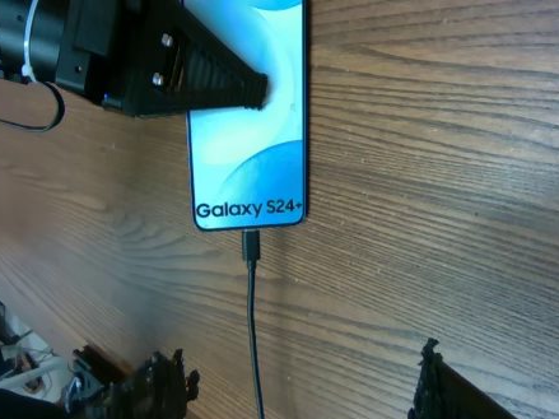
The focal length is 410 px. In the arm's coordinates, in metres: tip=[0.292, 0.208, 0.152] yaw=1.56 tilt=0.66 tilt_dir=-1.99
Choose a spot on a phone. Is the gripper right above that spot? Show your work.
Phone: pixel (247, 142)
Going straight down, the gripper lands at: (478, 246)
Error right in the image ~ -0.151 m
Error up in the image ~ 0.057 m
Image right, in the arm's axes = (cos(yaw), sin(yaw)) = (cos(1.56), sin(1.56)) = (0.011, 1.000)
Image up, in the arm's axes = (-sin(yaw), cos(yaw)) = (-1.000, 0.011)
Move = error right * image right + error up * image up = -0.151 * (0.011, 1.000) + 0.057 * (-1.000, 0.011) = (-0.059, -0.150) m
Goal = tip + move = (0.292, 0.208) + (-0.059, -0.150) = (0.233, 0.058) m
Distance to move = sqrt((-0.059)**2 + (-0.150)**2) = 0.161 m
Lined up (within 0.02 m)? 0.161 >= 0.02, so no
